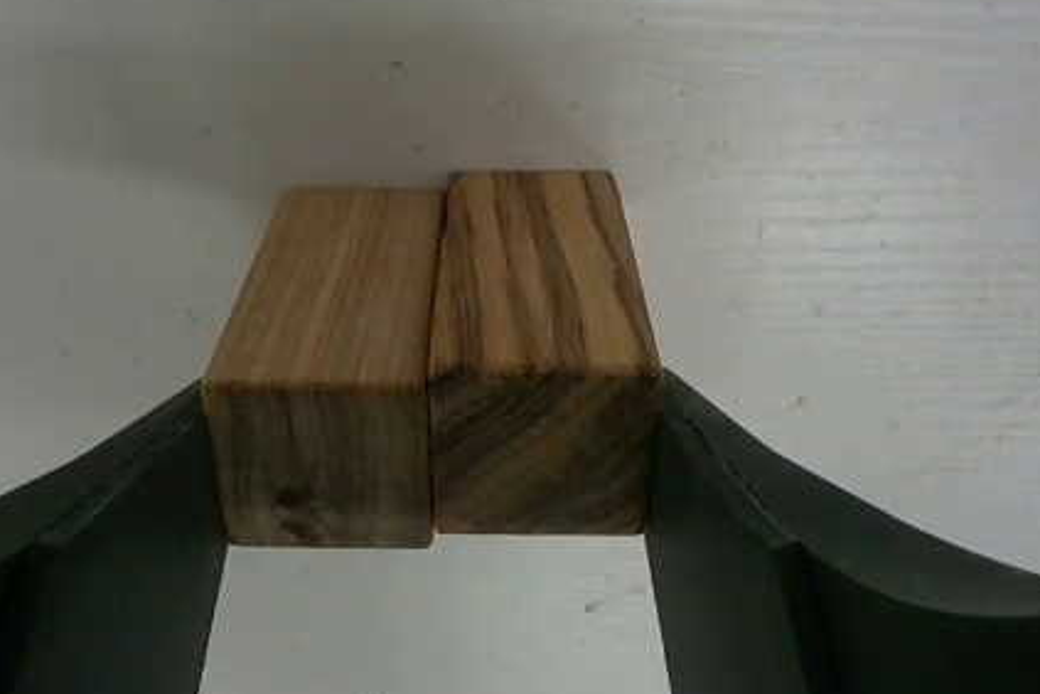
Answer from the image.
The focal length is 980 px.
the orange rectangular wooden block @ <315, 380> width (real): 2.9 centimeters
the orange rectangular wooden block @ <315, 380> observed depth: 12.5 centimeters
